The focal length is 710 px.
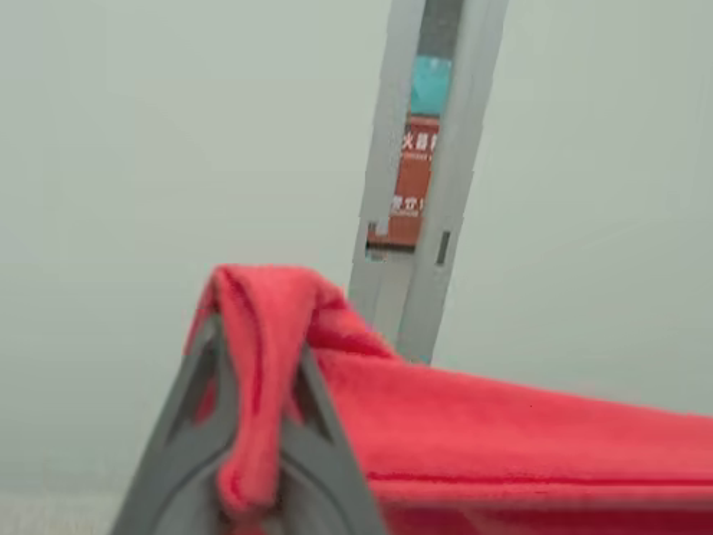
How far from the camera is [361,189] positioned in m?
0.67

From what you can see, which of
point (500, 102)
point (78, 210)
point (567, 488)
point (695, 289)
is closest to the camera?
point (567, 488)

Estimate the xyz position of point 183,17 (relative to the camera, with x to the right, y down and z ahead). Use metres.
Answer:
(-0.143, -0.210, 0.575)

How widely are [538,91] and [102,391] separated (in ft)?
1.63

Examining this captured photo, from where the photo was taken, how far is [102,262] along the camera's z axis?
0.61 meters

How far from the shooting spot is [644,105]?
2.375ft

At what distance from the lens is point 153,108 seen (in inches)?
23.10

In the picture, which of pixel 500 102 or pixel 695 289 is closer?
pixel 500 102

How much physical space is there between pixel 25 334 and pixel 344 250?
0.31 metres

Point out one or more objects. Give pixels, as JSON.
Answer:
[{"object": "garment", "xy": [255, 378]}]

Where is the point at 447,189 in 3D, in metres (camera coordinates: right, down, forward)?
(0.084, -0.074, 0.684)

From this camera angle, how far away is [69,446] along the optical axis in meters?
0.64

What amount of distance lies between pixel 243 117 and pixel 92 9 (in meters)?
0.15

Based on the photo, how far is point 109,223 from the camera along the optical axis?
601 millimetres

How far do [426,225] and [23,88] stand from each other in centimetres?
38.4

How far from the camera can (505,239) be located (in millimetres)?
717

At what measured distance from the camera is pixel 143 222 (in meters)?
0.61

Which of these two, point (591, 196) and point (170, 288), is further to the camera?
point (591, 196)
